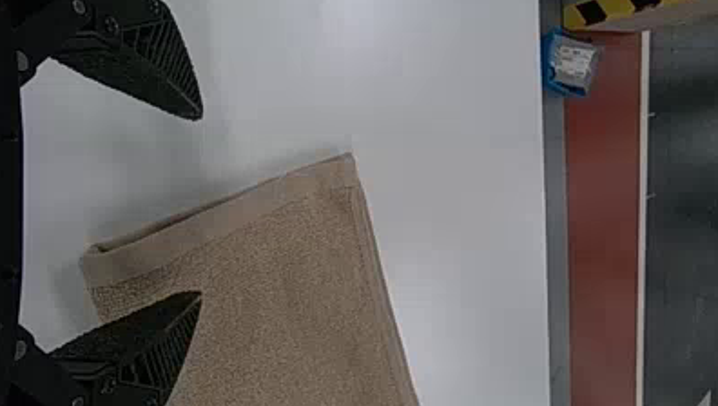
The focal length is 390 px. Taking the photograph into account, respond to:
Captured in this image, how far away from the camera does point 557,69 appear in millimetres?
1705

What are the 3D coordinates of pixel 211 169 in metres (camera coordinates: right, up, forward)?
(-0.082, 0.019, 0.217)

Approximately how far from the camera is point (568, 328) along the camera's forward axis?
6.924ft

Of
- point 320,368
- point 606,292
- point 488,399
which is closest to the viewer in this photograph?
point 320,368

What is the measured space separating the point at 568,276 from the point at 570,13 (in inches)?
50.64

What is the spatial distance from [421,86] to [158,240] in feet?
0.689

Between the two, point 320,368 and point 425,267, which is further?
point 425,267

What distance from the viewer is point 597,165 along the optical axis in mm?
2149

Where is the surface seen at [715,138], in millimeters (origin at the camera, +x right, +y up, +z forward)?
(2908, 526, 3233)

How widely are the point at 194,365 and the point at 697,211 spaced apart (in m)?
4.034

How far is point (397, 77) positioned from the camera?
0.934 ft

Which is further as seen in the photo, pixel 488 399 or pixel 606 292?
pixel 606 292

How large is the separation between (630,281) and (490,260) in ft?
8.995

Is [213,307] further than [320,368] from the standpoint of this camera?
No

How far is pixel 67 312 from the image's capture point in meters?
0.184

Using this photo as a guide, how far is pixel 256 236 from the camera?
22.6 cm

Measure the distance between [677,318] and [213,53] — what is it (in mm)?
3961

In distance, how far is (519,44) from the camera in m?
0.358

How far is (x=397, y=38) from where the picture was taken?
11.09 inches

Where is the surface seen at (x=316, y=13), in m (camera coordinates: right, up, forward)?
(-0.027, 0.118, 0.244)

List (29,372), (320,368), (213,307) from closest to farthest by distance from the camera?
(29,372) < (213,307) < (320,368)

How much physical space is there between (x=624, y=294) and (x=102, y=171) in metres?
2.992

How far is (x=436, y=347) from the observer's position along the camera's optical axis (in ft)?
1.091
